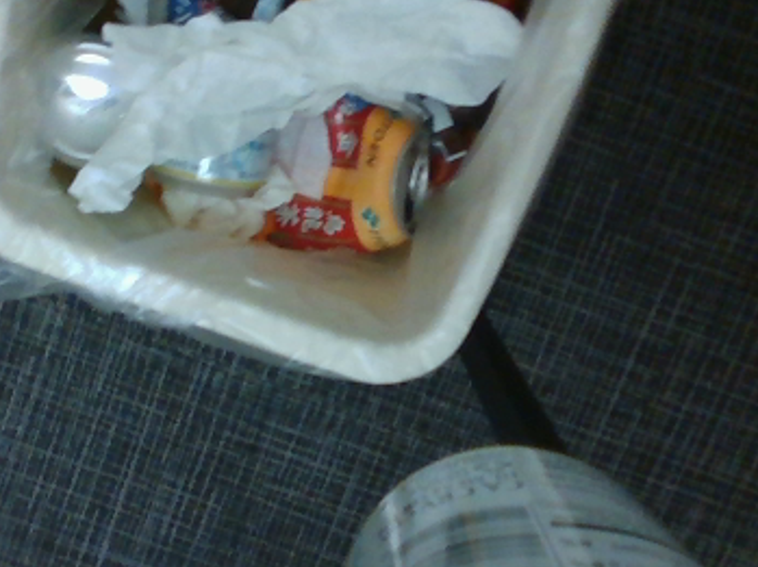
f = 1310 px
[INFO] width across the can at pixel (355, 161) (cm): 7
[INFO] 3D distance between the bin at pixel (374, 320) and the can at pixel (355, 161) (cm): 9
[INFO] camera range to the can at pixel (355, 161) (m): 0.58
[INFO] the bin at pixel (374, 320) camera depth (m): 0.53
